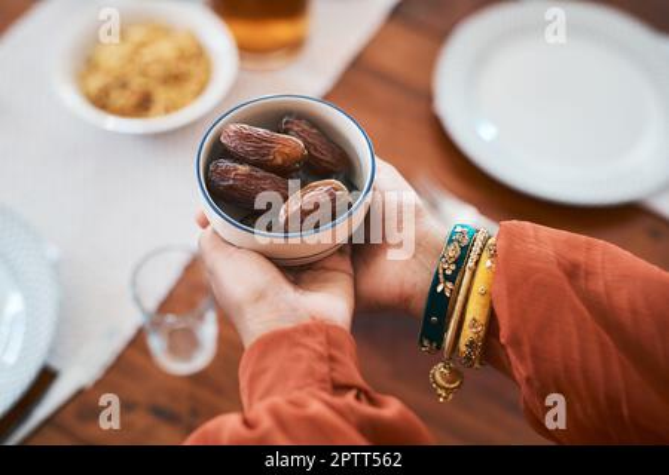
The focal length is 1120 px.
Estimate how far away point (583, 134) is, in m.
0.84
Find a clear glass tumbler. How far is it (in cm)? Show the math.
Location: (176, 309)
Edge pixels: (162, 248), (191, 373)
Apparent span = √((191 - 162)² + (373 - 248)²) = 128 px
Real span ≈ 8.8 cm
Depth = focal length · real span / apparent span = 1120 · 8.8 / 128 = 77.0 cm
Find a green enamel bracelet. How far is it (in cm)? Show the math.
Location: (445, 287)
Edge pixels: (425, 351), (463, 224)
Apparent span = √((463 - 425)² + (351 - 224)²) = 133 px
Real span ≈ 7.7 cm
Depth = focal length · real span / apparent span = 1120 · 7.7 / 133 = 64.8 cm
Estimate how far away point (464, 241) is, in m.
0.66
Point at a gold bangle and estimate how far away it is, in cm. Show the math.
Location: (446, 367)
Edge pixels: (439, 401), (480, 229)
Apparent span = √((480 - 439)² + (401 - 229)²) = 177 px
Real span ≈ 11.1 cm
Depth = focal length · real span / apparent span = 1120 · 11.1 / 177 = 70.2 cm
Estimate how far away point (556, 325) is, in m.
0.63
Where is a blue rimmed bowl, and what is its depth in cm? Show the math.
Location: (308, 238)
Edge pixels: (260, 253), (323, 101)
Apparent span = √((323 - 260)² + (253 - 101)²) = 165 px
Real span ≈ 8.9 cm
Depth = focal length · real span / apparent span = 1120 · 8.9 / 165 = 60.4 cm
